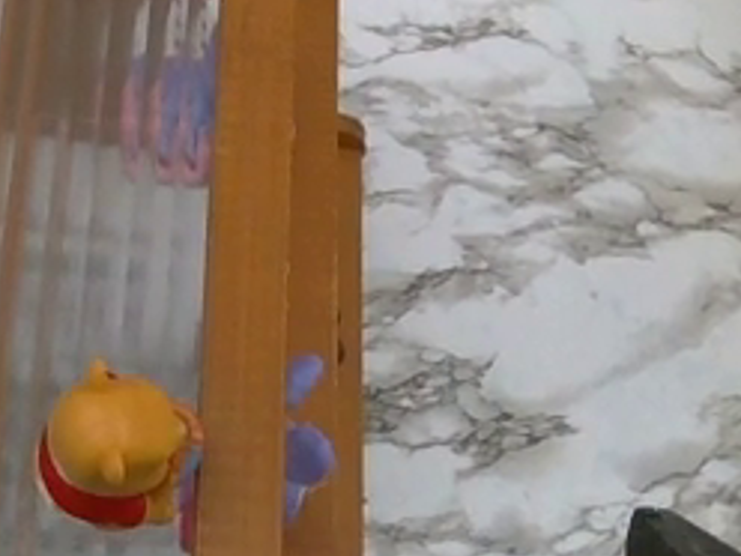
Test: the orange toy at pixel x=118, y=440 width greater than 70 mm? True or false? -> False
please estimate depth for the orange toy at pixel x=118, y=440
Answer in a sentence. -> From the viewpoint of this photo, the orange toy at pixel x=118, y=440 is 217 mm away.
